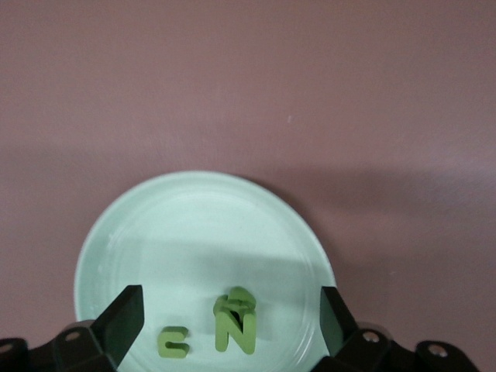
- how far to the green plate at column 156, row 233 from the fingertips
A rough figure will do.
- 10 centimeters
